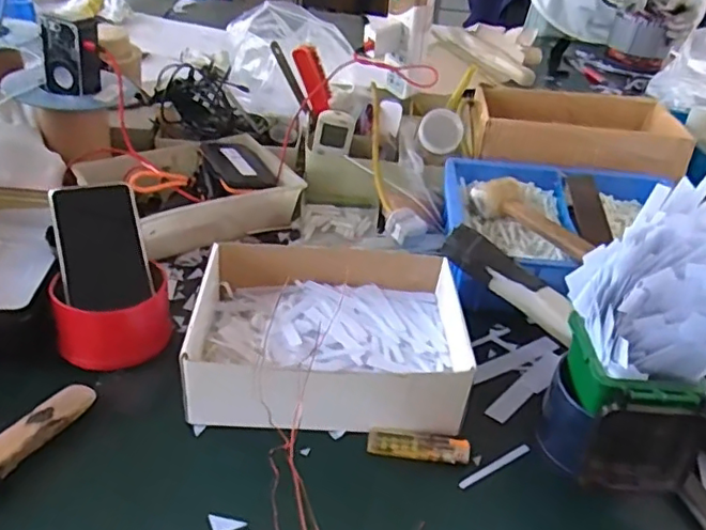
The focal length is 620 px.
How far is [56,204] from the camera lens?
2.008ft

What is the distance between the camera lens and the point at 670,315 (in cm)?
44.5

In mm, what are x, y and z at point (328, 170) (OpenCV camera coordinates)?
(-33, -130, 857)

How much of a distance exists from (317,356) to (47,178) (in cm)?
44.8

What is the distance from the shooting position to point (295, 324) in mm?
590

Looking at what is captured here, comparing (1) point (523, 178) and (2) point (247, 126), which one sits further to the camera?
(2) point (247, 126)

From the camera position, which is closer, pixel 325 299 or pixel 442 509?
pixel 442 509

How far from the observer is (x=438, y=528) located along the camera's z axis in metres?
0.475

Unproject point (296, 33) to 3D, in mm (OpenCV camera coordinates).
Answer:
(-95, -393, 1060)

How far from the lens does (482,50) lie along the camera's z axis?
149.8 centimetres

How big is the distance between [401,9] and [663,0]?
3.644 ft

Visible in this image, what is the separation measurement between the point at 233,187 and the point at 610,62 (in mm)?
1237

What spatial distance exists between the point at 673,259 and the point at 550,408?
0.587 ft

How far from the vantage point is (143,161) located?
2.525 feet

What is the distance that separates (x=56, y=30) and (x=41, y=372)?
0.414 m

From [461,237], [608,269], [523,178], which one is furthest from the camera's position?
[523,178]

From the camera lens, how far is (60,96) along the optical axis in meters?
0.777

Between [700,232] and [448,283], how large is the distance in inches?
10.20

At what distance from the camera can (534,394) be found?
1.987 ft

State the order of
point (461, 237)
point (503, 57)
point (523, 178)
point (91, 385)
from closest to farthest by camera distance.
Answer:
point (91, 385) → point (461, 237) → point (523, 178) → point (503, 57)

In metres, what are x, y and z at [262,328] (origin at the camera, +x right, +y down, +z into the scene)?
(-0.084, 0.059, 0.583)

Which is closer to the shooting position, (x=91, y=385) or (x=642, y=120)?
(x=91, y=385)

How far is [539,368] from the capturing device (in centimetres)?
63.8
